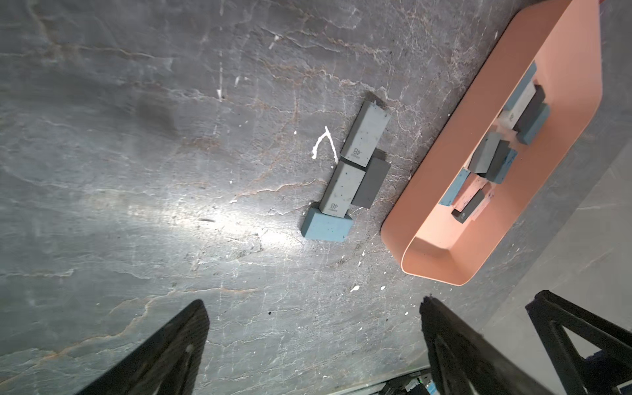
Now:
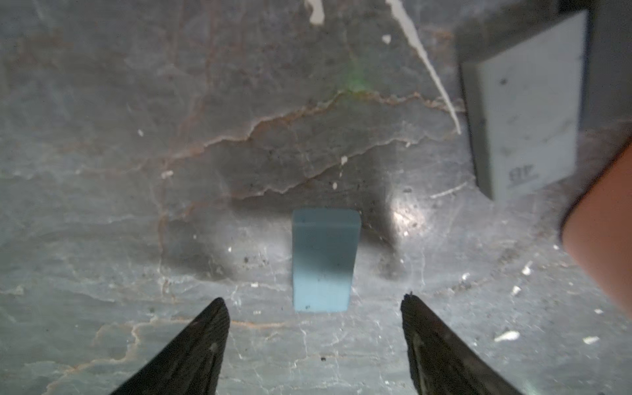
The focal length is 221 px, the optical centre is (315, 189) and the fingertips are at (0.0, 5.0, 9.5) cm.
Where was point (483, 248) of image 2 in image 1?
[350, 243]
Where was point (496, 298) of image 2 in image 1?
[352, 267]
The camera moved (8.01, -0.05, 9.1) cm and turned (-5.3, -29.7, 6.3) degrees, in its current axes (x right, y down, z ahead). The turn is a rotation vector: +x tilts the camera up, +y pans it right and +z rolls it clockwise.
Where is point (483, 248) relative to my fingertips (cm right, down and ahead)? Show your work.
In image 1: (350, 243)
Lens distortion: small, but non-square pixels can throw off triangulation
Depth by eye ~ 9.5 cm
Right of the camera ~ 7.3 cm
Down from the camera ~ 2.4 cm
Offset = (right, down, depth) - fingertips = (7.3, 2.4, 9.5) - (0.0, 5.0, 9.5) = (7.3, -2.6, 0.0) cm
If I closed now, would that point be between the fingertips? no
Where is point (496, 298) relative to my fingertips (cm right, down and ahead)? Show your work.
In image 1: (352, 267)
Lens distortion: small
With the camera's turn undone = (352, 267) rotated by (5.3, 29.7, -6.3) degrees = (502, 250)
Disparity in y = 250 - 298 = -48 px
Pixels from centre = 250 - 189 = 61 px
Depth = (focal length * move down - pixels from centre * move ahead) / disparity = (221 * (-0.05) - 61 * 9.1) / (-48) = (-11.05 - 555.1) / (-48) = -566.15 / (-48) = 11.8 cm
Right of the camera ~ 9.7 cm
Down from the camera ~ 5.5 cm
Offset = (right, down, depth) - fingertips = (9.7, 5.5, 11.8) - (0.0, 5.0, 9.5) = (9.7, 0.5, 2.3) cm
If I closed now, would that point be between the fingertips? no
